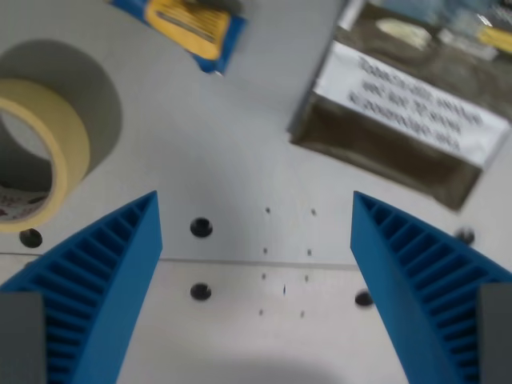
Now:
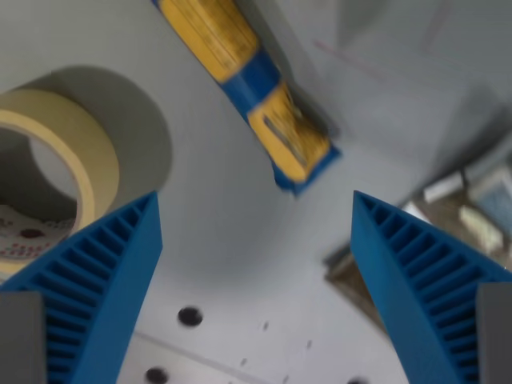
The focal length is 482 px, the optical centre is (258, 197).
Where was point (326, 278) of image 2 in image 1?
[292, 142]
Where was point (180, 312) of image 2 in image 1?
[191, 226]
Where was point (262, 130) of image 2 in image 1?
[163, 25]
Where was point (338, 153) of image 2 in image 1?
[242, 20]
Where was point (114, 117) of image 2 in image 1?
[57, 77]
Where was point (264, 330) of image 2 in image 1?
[268, 214]
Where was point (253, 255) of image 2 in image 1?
[225, 150]
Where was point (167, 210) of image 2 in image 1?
[136, 140]
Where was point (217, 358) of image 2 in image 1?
[241, 255]
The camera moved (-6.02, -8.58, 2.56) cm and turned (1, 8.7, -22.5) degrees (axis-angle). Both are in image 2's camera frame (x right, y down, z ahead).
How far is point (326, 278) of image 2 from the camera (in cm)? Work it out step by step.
In image 1: (292, 142)
Lens distortion: small
Corrected for the turn = (292, 142) rotated by (-1, -8.7, 22.5) degrees = (237, 153)
Parallax in y = 153 - 278 = -125 px
Pixels from centre = 153 - 197 = -44 px
Depth = (focal length · move down - pixels from centre · move ahead) / parallax = (482 · (-8.58) - (-44) · 2.56) / (-125) = (-4135.56 - (-112.64)) / (-125) = -4022.92 / (-125) = 32.2 cm
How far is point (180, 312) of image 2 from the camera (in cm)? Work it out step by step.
In image 1: (191, 226)
Lens distortion: small
Corrected for the turn = (191, 226) rotated by (-1, -8.7, 22.5) degrees = (108, 192)
Parallax in y = 192 - 312 = -120 px
Pixels from centre = 192 - 197 = -5 px
Depth = (focal length · move down - pixels from centre · move ahead) / parallax = (482 · (-8.58) - (-5) · 2.56) / (-120) = (-4135.56 - (-12.8)) / (-120) = -4122.76 / (-120) = 34.4 cm
